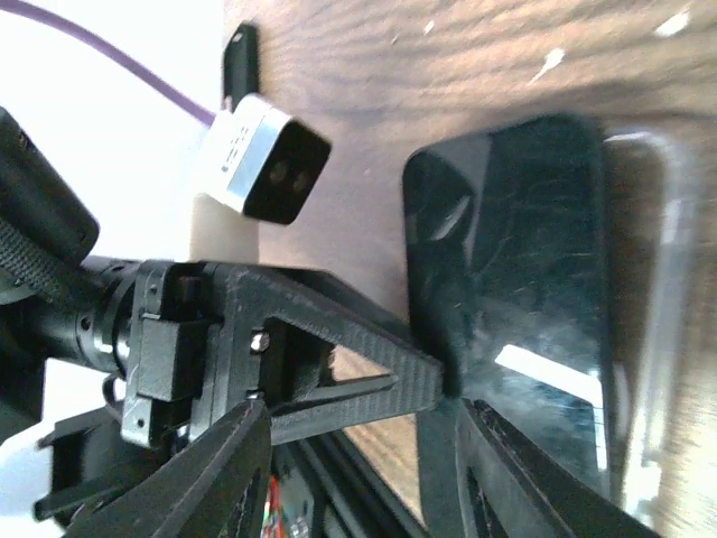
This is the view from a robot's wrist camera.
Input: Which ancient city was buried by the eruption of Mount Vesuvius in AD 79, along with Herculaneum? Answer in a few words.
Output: Pompeii
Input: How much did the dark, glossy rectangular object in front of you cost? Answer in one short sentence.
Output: I can't tell its price from the photo.
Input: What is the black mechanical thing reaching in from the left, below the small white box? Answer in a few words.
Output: A robot gripper
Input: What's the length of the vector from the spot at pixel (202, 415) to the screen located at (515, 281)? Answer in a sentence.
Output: My estimate is 11.6 cm.
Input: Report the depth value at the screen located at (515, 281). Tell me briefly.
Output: Close to 13.4 cm.
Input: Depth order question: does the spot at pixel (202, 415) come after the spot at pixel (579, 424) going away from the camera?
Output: yes
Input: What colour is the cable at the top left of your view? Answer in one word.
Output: Purple
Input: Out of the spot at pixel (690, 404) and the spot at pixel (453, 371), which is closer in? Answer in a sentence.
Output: That's the spot at pixel (690, 404).
